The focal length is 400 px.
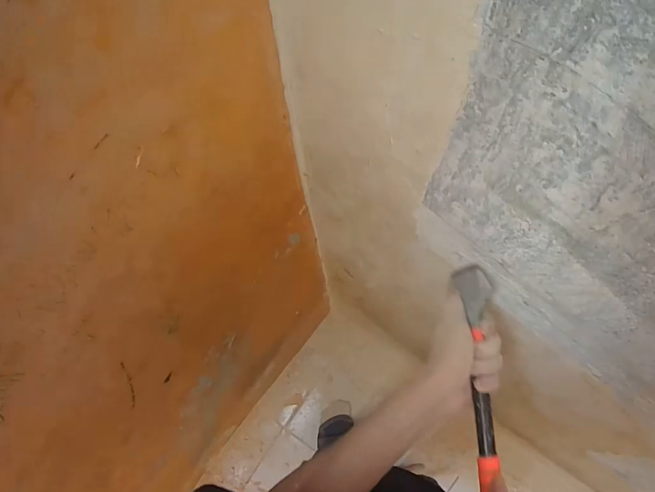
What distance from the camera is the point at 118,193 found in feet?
0.97

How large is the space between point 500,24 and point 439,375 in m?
0.31

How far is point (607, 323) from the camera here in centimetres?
27.8

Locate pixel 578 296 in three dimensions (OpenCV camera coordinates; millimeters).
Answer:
(211, 38, 284)

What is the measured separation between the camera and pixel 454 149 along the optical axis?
0.27 metres

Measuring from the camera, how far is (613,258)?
21.7 cm

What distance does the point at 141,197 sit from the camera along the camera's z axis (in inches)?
12.63

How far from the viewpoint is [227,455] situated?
123.4 cm

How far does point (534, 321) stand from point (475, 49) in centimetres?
31.5

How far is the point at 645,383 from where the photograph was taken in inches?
11.26

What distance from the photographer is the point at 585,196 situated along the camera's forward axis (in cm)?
20.2

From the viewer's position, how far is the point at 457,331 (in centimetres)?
36.7

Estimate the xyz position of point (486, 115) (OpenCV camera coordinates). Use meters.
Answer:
(0.093, -0.084, 0.222)

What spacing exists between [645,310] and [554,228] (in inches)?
3.87

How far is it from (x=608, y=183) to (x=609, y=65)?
0.08 metres

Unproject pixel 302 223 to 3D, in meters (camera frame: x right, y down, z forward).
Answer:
(-0.044, -0.038, 0.682)
